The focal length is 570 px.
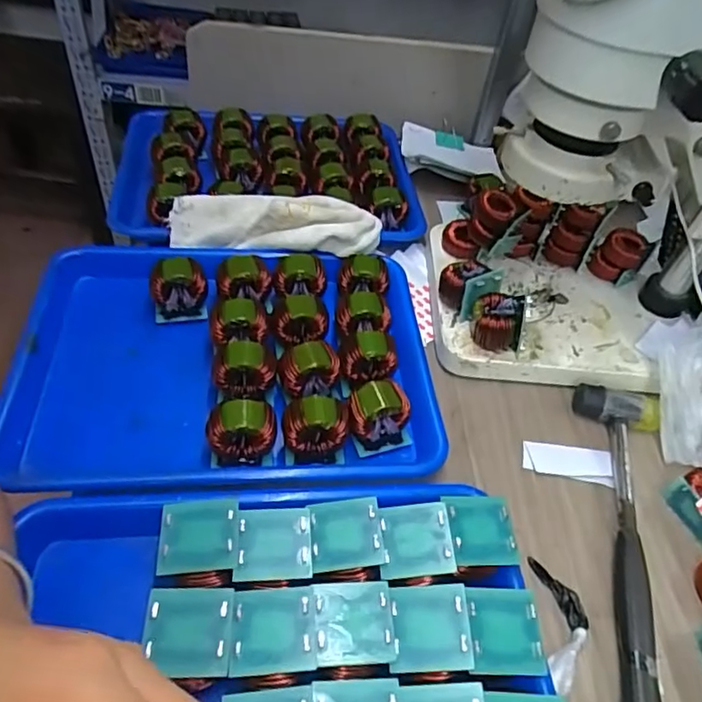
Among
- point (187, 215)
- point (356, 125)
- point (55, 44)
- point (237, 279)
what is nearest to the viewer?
point (237, 279)

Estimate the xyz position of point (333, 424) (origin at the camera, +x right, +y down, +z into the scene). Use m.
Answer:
(-0.013, 0.054, 0.416)

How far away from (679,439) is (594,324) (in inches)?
5.07

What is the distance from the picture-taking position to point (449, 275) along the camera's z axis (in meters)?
0.532

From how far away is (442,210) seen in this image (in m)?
0.720

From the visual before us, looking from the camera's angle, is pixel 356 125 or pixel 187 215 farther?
pixel 356 125

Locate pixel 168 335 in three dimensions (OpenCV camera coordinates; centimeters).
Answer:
(-16.7, -1.4, 52.1)

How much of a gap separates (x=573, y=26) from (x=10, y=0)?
6.671ft

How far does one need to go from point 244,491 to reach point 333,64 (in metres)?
0.578

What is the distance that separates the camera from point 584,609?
0.387m

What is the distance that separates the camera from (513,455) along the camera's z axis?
0.476m

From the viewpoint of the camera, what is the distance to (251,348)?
1.489 feet

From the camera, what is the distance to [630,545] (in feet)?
1.361

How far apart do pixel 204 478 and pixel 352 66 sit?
1.871 feet

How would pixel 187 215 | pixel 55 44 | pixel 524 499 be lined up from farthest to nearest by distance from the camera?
pixel 55 44 → pixel 187 215 → pixel 524 499

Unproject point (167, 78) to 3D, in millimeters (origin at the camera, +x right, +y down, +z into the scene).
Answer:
(-453, -672, 1398)

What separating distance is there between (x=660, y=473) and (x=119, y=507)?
42.4cm

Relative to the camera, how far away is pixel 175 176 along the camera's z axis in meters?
0.607

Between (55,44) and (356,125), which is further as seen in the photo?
(55,44)

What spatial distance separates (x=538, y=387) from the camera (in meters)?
0.524

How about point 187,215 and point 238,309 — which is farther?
point 187,215

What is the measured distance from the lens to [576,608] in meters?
0.387

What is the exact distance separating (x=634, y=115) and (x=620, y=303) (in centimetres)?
24.0
